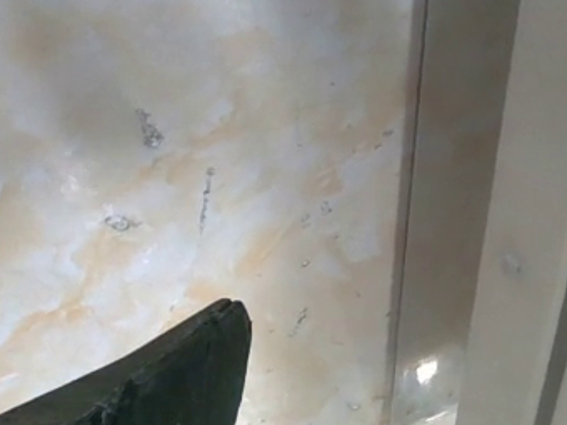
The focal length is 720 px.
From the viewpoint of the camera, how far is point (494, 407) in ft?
0.67

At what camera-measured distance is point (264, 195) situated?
204mm

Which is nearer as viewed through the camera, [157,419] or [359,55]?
[157,419]

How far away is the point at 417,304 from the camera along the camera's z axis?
25.1cm

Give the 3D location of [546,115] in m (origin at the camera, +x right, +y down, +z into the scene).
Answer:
(0.060, -0.022, 0.158)

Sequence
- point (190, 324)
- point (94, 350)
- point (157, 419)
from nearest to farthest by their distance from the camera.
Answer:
point (157, 419) → point (190, 324) → point (94, 350)

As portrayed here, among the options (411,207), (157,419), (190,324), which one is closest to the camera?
(157,419)

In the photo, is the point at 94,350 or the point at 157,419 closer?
the point at 157,419

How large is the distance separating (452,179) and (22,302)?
0.418 feet

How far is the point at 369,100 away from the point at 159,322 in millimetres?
85

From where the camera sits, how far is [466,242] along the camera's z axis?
0.806 feet

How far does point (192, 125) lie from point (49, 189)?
3.6cm

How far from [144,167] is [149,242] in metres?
0.02

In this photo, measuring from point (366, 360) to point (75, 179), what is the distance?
12.1 centimetres

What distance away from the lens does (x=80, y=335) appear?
202 millimetres

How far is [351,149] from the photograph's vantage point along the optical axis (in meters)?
0.21

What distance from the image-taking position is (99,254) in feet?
0.63

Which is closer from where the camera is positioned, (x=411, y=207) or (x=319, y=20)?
(x=319, y=20)

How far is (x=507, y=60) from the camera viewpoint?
21.5cm

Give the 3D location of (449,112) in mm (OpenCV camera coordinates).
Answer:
(51, -31, 216)

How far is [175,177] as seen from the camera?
19.1 cm

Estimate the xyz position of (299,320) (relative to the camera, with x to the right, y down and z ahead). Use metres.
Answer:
(0.006, 0.034, 0.231)

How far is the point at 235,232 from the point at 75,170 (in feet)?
0.15
